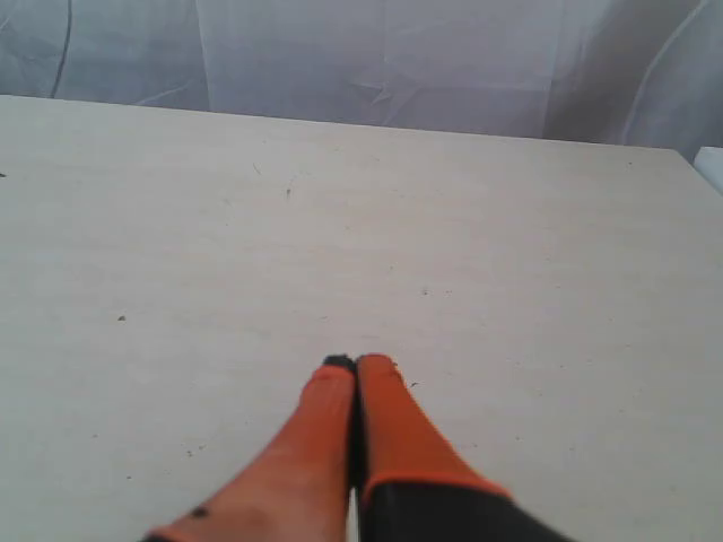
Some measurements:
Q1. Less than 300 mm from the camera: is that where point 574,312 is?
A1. no

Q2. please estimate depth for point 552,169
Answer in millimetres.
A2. 595 mm

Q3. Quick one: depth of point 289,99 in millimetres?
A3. 779 mm

